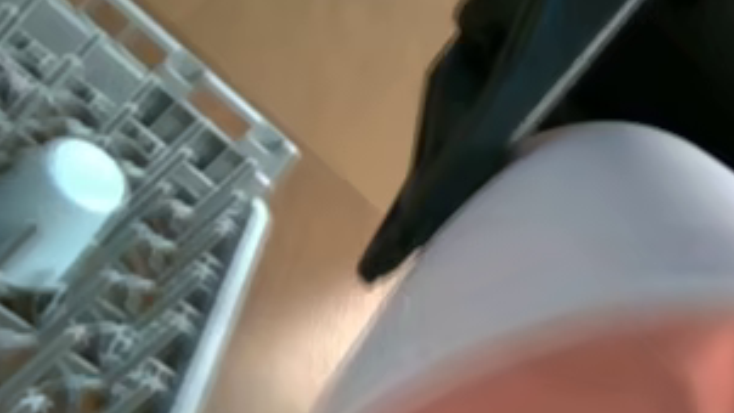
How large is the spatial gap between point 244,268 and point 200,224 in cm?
5.5

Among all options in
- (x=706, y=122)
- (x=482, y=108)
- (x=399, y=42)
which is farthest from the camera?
(x=399, y=42)

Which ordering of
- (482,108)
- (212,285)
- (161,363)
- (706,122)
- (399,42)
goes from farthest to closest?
(399,42), (212,285), (161,363), (706,122), (482,108)

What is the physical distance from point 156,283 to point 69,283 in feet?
0.282

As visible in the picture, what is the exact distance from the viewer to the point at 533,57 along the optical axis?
122 millimetres

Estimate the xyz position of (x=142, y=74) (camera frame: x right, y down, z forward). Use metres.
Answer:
(-0.196, -0.118, 0.727)

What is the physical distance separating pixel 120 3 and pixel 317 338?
353mm

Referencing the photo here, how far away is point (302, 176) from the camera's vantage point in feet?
3.127

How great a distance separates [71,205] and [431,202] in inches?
17.02

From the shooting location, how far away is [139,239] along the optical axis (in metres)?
0.654

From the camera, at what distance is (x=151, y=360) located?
1.954ft

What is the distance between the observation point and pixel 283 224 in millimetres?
863

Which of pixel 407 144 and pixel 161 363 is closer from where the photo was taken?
pixel 161 363

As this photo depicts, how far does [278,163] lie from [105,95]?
0.161 metres

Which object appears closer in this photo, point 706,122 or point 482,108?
point 482,108

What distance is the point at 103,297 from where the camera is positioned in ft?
1.963

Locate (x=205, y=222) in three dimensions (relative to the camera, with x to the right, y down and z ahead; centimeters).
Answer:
(-14.0, 1.4, 72.6)

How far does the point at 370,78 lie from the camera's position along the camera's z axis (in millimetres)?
945

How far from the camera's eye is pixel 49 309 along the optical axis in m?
0.566

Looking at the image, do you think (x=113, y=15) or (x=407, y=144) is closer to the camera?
(x=113, y=15)

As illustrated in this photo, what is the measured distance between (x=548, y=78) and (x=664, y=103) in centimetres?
4.3

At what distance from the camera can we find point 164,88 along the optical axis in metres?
0.734

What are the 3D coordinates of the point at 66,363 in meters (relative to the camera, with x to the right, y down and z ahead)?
(-0.195, 0.103, 0.550)
